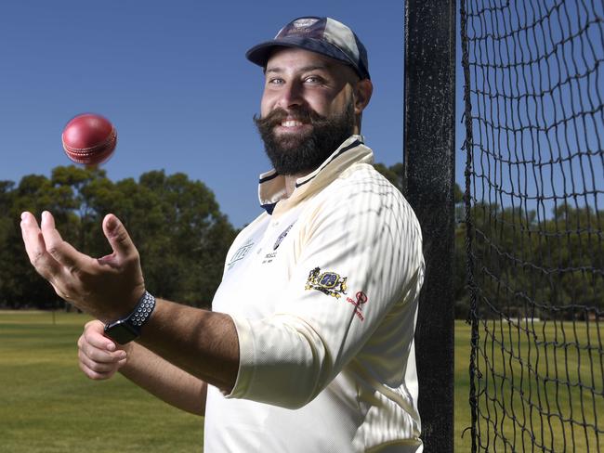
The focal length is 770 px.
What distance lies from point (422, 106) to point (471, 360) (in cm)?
112

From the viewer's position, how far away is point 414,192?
291cm

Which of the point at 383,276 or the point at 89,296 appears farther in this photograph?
the point at 383,276

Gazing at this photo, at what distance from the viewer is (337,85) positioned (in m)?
2.56

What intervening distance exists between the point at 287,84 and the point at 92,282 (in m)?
1.30

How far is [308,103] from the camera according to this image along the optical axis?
2.53 meters

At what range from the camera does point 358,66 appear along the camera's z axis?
2605mm

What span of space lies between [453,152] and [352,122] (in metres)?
0.51

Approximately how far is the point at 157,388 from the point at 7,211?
81468mm

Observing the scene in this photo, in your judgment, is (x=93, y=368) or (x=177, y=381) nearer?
(x=93, y=368)

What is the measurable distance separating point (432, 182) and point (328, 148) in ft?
1.80

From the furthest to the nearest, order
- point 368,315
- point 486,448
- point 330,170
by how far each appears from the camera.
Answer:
point 486,448 > point 330,170 > point 368,315

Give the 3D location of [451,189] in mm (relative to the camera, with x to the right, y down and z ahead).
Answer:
(564, -139, 2906)

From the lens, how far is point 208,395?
7.79ft

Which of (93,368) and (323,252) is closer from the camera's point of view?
(323,252)

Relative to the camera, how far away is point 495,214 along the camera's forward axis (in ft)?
12.8

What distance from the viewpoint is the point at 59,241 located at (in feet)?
4.49

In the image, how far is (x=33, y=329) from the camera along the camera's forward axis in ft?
119

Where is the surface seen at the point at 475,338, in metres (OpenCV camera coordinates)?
(0.74, 0.48, 3.30)

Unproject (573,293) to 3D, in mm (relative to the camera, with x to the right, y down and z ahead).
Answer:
(1301, 323, 3678)

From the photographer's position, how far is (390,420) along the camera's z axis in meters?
2.06

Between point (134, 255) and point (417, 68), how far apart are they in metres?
1.84

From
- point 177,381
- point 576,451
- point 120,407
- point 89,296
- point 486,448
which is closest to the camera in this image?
point 89,296
